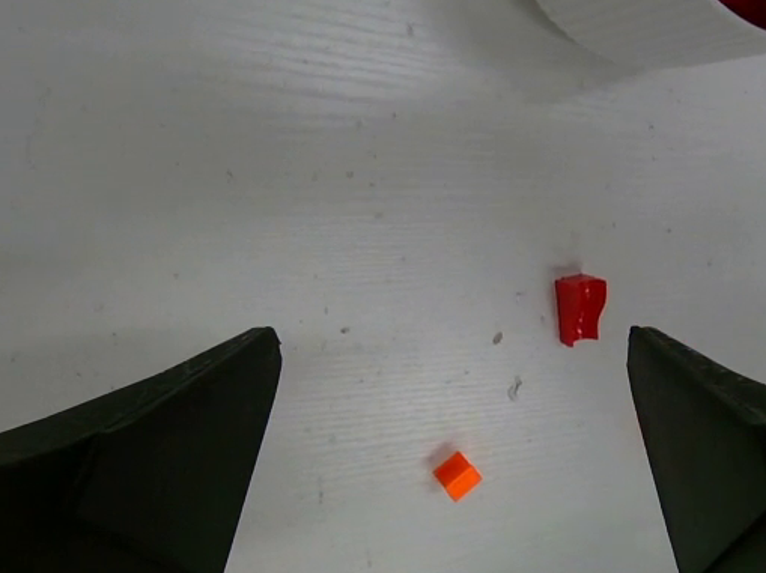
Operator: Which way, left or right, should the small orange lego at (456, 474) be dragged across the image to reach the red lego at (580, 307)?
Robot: Right.
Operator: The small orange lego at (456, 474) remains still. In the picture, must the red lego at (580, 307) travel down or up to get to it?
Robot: Down.
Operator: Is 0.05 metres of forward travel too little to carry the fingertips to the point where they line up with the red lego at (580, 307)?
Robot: Yes.
